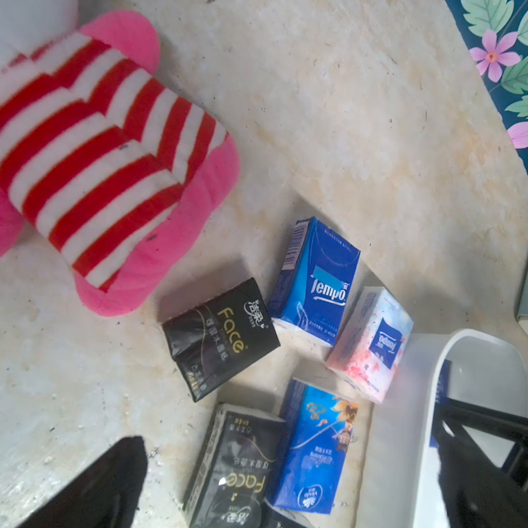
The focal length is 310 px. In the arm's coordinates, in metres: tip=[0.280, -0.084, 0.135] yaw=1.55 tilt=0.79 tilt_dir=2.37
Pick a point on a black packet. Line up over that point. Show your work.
Black packet: at (220, 336)
Going straight down, the gripper lands at: (199, 382)
Offset right in the picture ≈ 0.012 m
Offset up in the picture ≈ 0.023 m
Picture right, in the arm's axes = (cos(yaw), sin(yaw)) = (cos(1.55), sin(1.55)) = (0.021, 1.000)
Picture up, in the arm's axes = (-sin(yaw), cos(yaw)) = (-1.000, 0.021)
Move = offset right × picture right + offset up × picture up = 0.012 × (0.021, 1.000) + 0.023 × (-1.000, 0.021) = (-0.023, 0.012) m
New position = tip + move = (0.280, -0.084) + (-0.023, 0.012) = (0.257, -0.072) m
Distance to move = √((-0.023)² + 0.012²) = 0.026 m
Already lined up (within 0.02 m)? 0.026 ≥ 0.02, so no
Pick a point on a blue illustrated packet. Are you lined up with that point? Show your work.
Blue illustrated packet: at (319, 416)
Going straight down, the gripper lands at: (199, 382)
Offset right in the picture ≈ 0.082 m
Offset up in the picture ≈ -0.031 m
Picture right, in the arm's axes = (cos(yaw), sin(yaw)) = (cos(1.55), sin(1.55)) = (0.021, 1.000)
Picture up, in the arm's axes = (-sin(yaw), cos(yaw)) = (-1.000, 0.021)
Move = offset right × picture right + offset up × picture up = 0.082 × (0.021, 1.000) + (-0.031) × (-1.000, 0.021) = (0.033, 0.081) m
New position = tip + move = (0.280, -0.084) + (0.033, 0.081) = (0.313, -0.003) m
Distance to move = √(0.033² + 0.081²) = 0.087 m
Lined up (within 0.02 m)? 0.087 ≥ 0.02, so no
